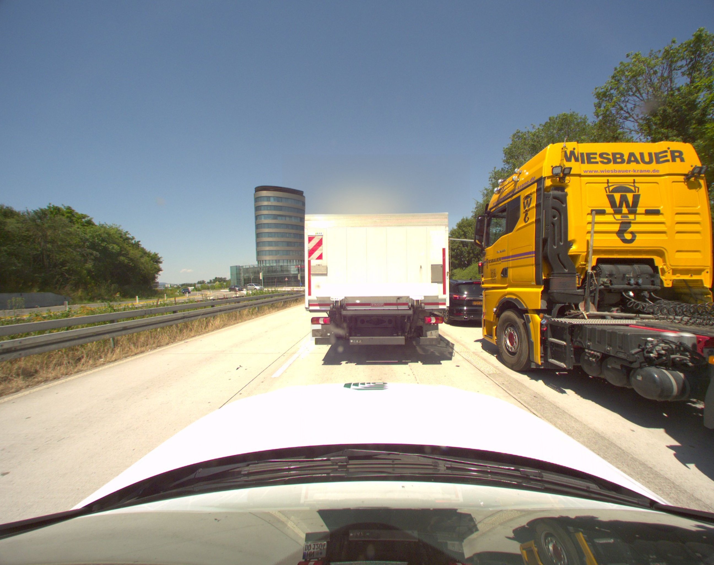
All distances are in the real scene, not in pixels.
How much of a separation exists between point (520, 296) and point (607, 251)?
1340 mm

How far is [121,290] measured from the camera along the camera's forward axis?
31092 mm

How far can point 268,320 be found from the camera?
1105 centimetres

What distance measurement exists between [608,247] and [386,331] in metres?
3.75

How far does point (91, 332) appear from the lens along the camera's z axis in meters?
5.48

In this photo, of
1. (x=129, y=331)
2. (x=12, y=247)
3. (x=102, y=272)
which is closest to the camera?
(x=129, y=331)

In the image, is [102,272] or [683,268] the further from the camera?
[102,272]

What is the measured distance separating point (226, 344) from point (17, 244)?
28.4 metres

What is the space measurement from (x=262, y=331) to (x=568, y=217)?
823cm

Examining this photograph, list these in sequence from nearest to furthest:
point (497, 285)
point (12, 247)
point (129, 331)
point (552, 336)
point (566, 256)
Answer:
point (552, 336) → point (566, 256) → point (497, 285) → point (129, 331) → point (12, 247)

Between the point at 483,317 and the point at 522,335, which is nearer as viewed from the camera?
the point at 522,335

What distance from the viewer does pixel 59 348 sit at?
4.92 meters

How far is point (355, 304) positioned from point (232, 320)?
8140 mm

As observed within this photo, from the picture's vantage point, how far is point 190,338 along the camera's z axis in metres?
7.71

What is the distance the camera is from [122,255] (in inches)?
1337

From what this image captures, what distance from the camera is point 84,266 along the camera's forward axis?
25410mm

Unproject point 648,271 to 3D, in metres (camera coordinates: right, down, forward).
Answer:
(4.29, -0.13, 4.01)

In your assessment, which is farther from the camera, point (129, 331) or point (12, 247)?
point (12, 247)

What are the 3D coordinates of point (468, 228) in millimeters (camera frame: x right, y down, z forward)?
(19663, -9581, 49072)

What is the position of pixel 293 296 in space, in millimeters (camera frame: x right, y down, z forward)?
(-4961, 1112, 19354)

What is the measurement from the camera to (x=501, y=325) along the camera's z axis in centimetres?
497

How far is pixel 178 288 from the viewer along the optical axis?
4794 cm

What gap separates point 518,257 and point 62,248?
33865mm
